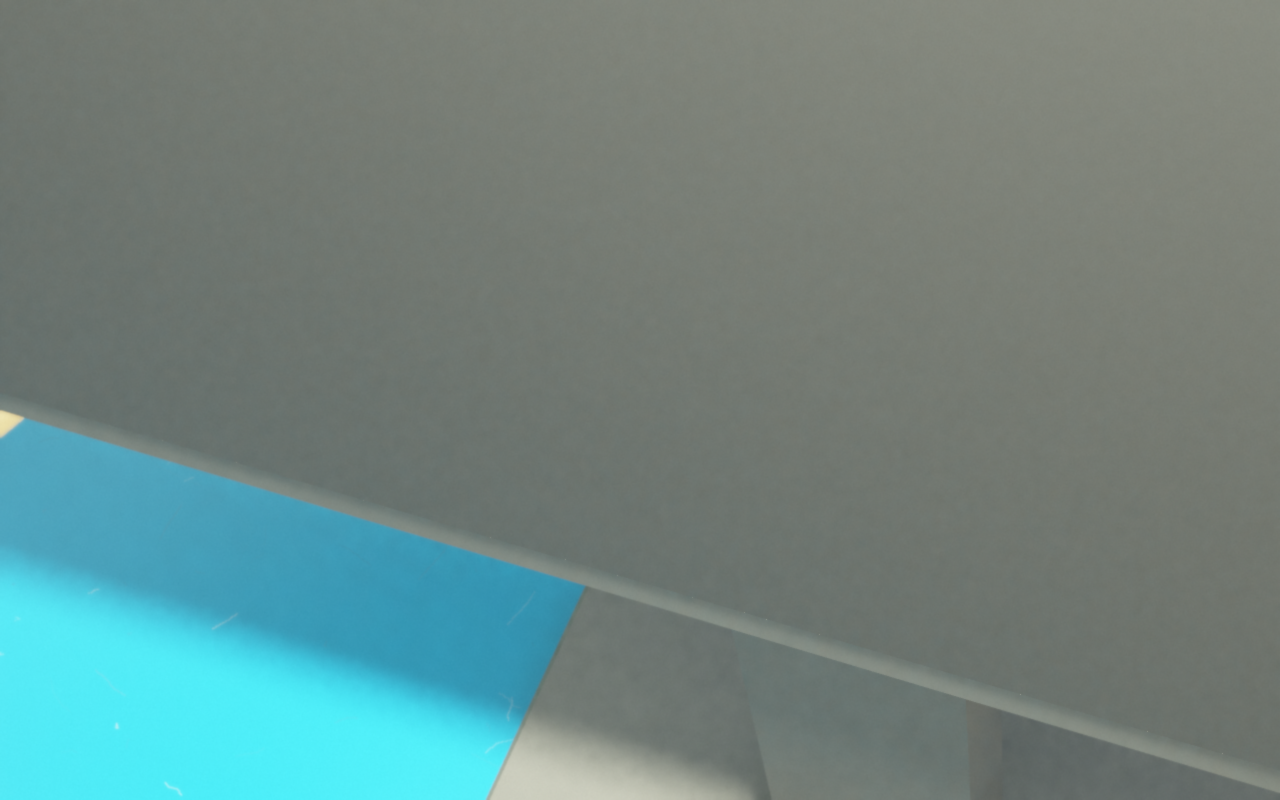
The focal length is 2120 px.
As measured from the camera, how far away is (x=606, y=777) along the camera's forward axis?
59.2 cm

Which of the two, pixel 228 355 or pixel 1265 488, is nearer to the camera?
pixel 1265 488

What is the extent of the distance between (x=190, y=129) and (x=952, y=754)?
23.1cm

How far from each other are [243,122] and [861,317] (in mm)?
111

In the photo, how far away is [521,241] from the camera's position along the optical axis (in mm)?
358

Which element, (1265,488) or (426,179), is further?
(426,179)

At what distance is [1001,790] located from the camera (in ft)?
1.823

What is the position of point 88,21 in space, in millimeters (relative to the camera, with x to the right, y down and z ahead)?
(-92, -63, 354)

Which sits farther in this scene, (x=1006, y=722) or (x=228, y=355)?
(x=1006, y=722)

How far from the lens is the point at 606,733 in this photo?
60.0cm

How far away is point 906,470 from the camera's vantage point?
37.0 cm

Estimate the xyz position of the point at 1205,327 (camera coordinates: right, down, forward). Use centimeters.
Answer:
(8.1, -1.0, 30.4)

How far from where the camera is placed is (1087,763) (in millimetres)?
574

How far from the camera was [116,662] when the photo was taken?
64.9cm

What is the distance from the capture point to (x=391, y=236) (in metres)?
0.373

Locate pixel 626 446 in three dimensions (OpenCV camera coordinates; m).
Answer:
(-0.003, 0.009, 0.404)

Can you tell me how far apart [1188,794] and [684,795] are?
13.6 cm

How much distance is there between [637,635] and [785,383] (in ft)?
0.870

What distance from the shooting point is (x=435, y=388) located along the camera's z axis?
0.415m

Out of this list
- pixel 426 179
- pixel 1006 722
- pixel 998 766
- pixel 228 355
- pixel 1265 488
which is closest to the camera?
pixel 1265 488

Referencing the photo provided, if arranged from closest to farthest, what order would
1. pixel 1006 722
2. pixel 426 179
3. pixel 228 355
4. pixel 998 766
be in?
pixel 426 179, pixel 228 355, pixel 998 766, pixel 1006 722

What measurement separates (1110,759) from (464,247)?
28.8 cm

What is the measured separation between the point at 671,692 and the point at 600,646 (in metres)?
0.026
